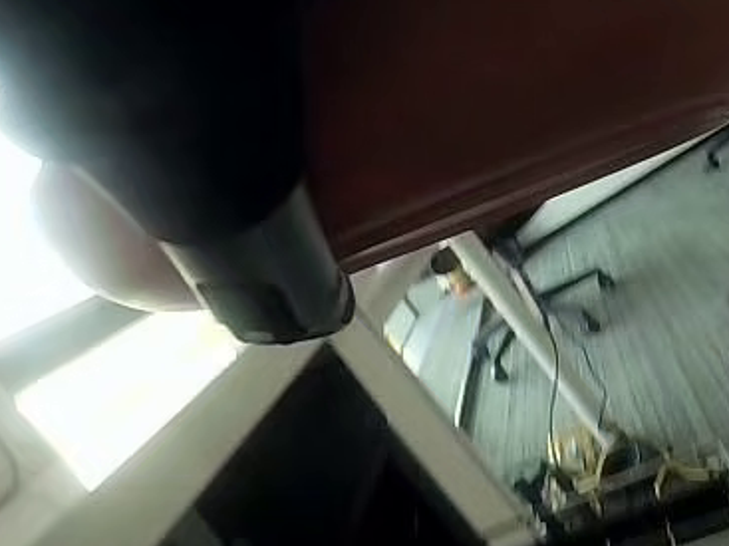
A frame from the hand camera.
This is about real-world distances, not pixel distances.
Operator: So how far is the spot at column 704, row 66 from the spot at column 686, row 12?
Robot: 0.008 m
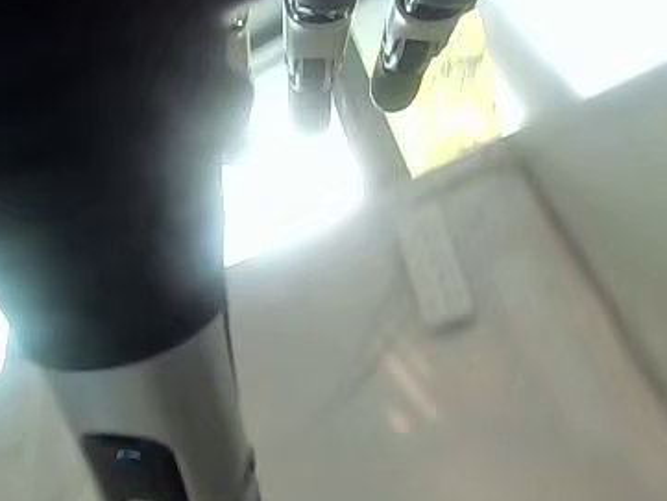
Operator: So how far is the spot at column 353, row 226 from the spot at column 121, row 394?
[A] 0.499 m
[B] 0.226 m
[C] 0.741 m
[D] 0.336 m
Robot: C
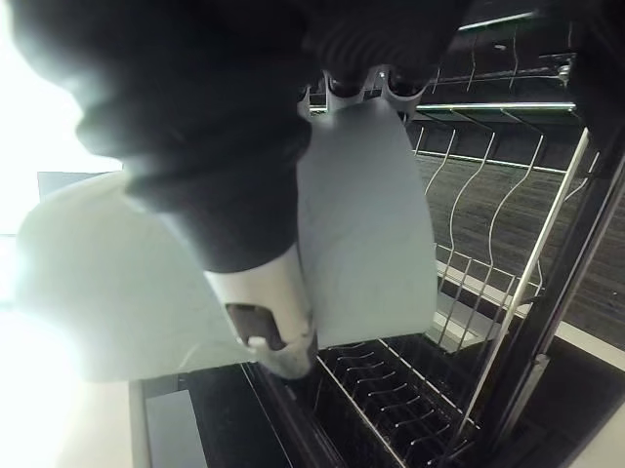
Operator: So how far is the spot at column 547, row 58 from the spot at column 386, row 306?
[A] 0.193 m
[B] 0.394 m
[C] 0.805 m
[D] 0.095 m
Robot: A
